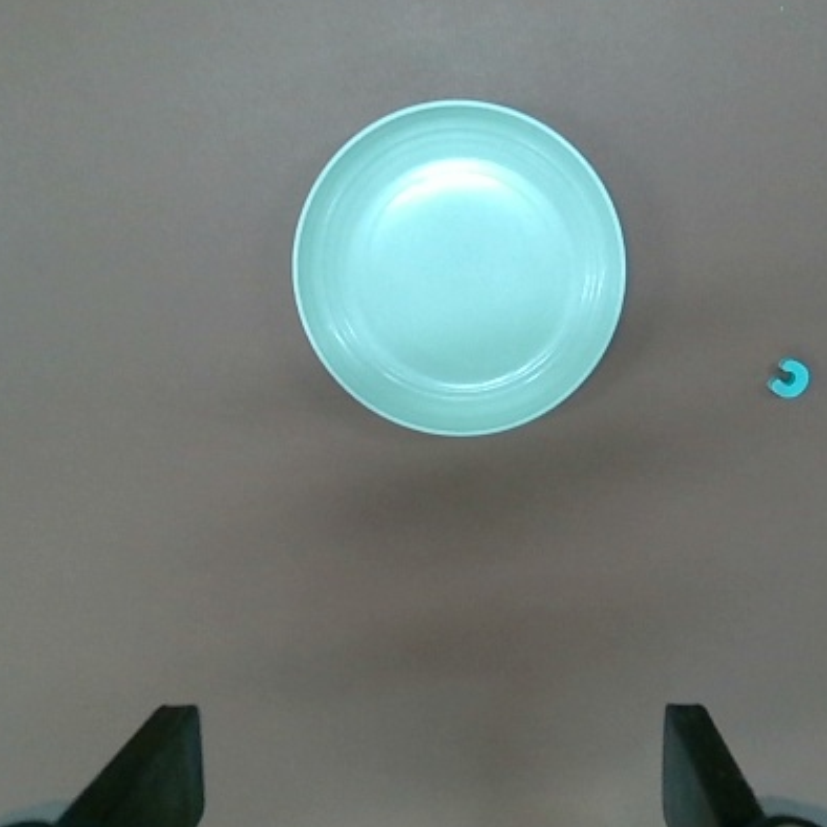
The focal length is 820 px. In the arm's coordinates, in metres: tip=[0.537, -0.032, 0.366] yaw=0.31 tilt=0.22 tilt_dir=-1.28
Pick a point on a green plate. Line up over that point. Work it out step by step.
Green plate: at (458, 252)
Going straight down, the gripper lands at: (469, 340)
Offset right in the picture ≈ -0.005 m
Offset up in the picture ≈ 0.053 m
Picture right, in the arm's axes = (cos(yaw), sin(yaw)) = (cos(0.31), sin(0.31)) = (0.952, 0.305)
Picture up, in the arm's axes = (-sin(yaw), cos(yaw)) = (-0.305, 0.952)
Move = offset right · picture right + offset up · picture up = -0.005 · (0.952, 0.305) + 0.053 · (-0.305, 0.952) = (-0.021, 0.049) m
New position = tip + move = (0.537, -0.032) + (-0.021, 0.049) = (0.516, 0.017) m
Length of the move = √((-0.021)² + 0.049²) = 0.053 m
Lined up already (within 0.02 m)? 0.053 ≥ 0.02, so no
